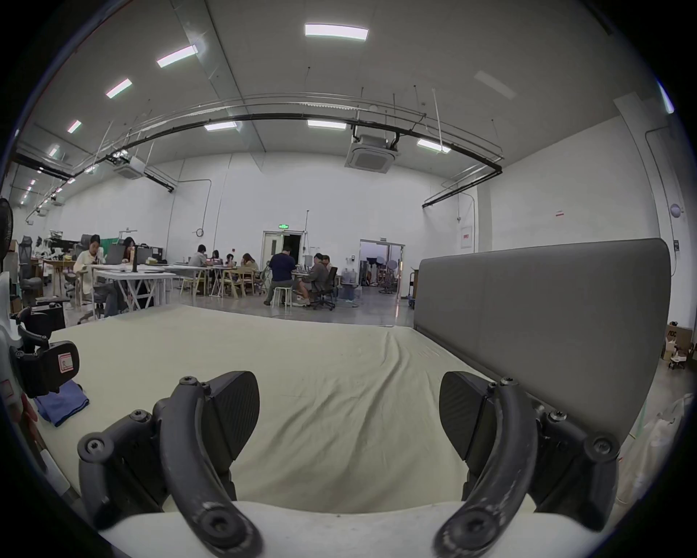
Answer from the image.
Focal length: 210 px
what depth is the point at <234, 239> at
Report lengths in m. Roughly 6.69 m
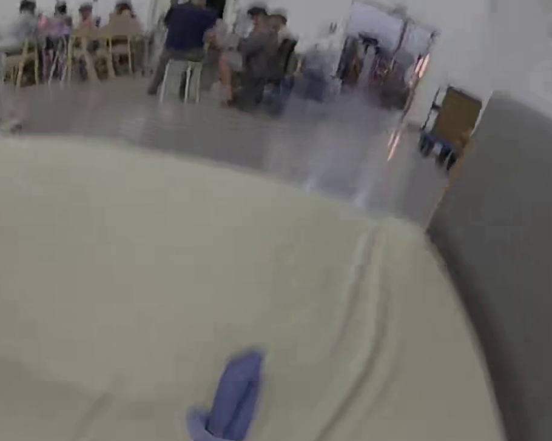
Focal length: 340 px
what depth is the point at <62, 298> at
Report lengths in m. Roughly 0.48 m
